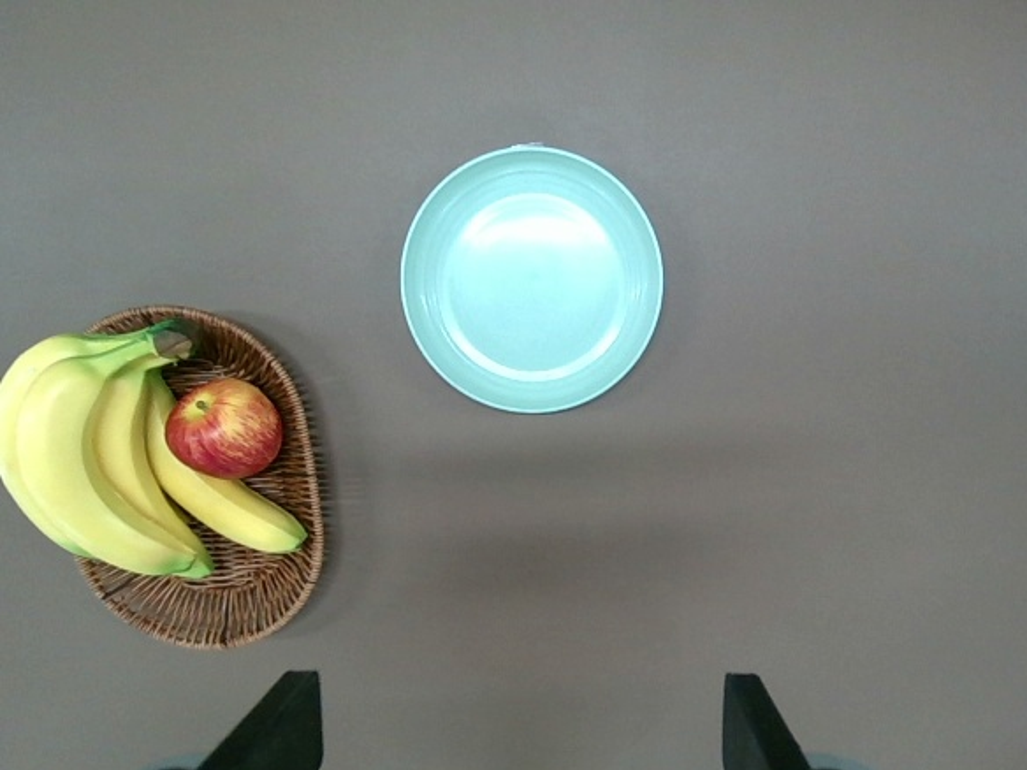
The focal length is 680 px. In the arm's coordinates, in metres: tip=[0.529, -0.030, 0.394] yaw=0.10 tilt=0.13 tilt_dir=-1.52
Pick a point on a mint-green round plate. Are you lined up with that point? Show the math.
Mint-green round plate: at (533, 276)
Going straight down, the gripper lands at: (557, 405)
Gap right in the image ≈ -0.016 m
Gap up in the image ≈ 0.098 m
Image right, in the arm's axes = (cos(yaw), sin(yaw)) = (cos(0.10), sin(0.10)) = (0.995, 0.100)
Image up, in the arm's axes = (-sin(yaw), cos(yaw)) = (-0.100, 0.995)
Move = gap right × image right + gap up × image up = -0.016 × (0.995, 0.100) + 0.098 × (-0.100, 0.995) = (-0.026, 0.096) m
Goal = tip + move = (0.529, -0.030) + (-0.026, 0.096) = (0.503, 0.066) m
Length of the move = √((-0.026)² + 0.096²) = 0.099 m
Lined up (within 0.02 m)? 0.099 ≥ 0.02, so no
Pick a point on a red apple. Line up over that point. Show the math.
Red apple: at (224, 426)
Going straight down, the gripper lands at: (557, 405)
Gap right in the image ≈ -0.236 m
Gap up in the image ≈ 0.000 m
Image right, in the arm's axes = (cos(yaw), sin(yaw)) = (cos(0.10), sin(0.10)) = (0.995, 0.100)
Image up, in the arm's axes = (-sin(yaw), cos(yaw)) = (-0.100, 0.995)
Move = gap right × image right + gap up × image up = -0.236 × (0.995, 0.100) + 0.000 × (-0.100, 0.995) = (-0.235, -0.024) m
Goal = tip + move = (0.529, -0.030) + (-0.235, -0.024) = (0.294, -0.054) m
Length of the move = √((-0.235)² + (-0.024)²) = 0.236 m
Lined up to begin with (within 0.02 m)? 0.236 ≥ 0.02, so no
